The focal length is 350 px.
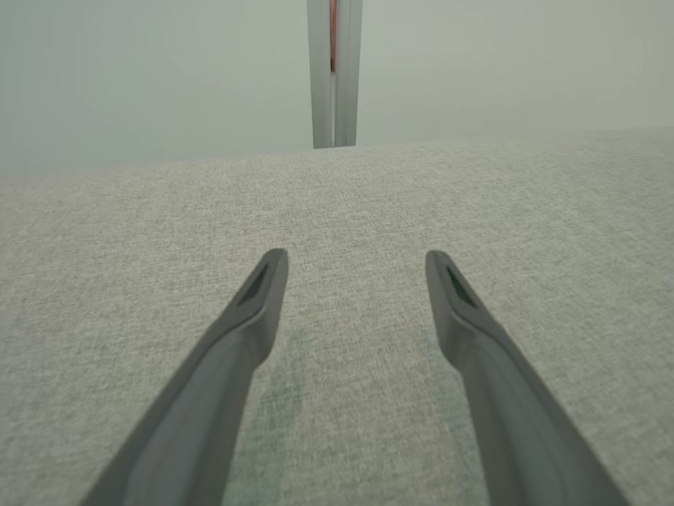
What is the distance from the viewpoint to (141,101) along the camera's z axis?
0.49 m

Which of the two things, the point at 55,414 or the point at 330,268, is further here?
the point at 330,268

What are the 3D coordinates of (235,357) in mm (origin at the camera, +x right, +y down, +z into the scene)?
(-21, 22, 73)

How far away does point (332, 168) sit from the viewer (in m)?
0.24

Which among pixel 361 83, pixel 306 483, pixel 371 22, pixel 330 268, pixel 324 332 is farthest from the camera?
pixel 361 83

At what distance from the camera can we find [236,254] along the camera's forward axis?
0.16m

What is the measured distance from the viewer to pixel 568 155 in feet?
0.86

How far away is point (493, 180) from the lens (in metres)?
0.22

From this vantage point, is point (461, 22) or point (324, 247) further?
point (461, 22)

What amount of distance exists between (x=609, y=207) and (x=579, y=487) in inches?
7.91

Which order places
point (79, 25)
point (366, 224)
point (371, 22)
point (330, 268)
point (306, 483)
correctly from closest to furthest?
point (306, 483)
point (330, 268)
point (366, 224)
point (79, 25)
point (371, 22)

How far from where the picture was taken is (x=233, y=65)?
1.622ft

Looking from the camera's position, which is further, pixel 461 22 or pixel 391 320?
pixel 461 22

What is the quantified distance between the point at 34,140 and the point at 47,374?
54.5cm

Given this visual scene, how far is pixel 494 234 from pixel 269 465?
142 mm

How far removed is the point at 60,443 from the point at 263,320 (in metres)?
0.07

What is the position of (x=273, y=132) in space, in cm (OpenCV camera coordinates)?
(-10.3, -20.0, 56.8)

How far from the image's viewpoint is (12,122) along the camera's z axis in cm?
46.6

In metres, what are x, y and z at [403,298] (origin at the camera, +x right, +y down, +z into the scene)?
(0.027, 0.018, 0.138)

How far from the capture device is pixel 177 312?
0.13 meters

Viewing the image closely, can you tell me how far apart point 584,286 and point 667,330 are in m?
0.03

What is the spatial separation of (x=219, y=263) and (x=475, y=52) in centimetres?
61.2

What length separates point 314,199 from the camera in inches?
7.97
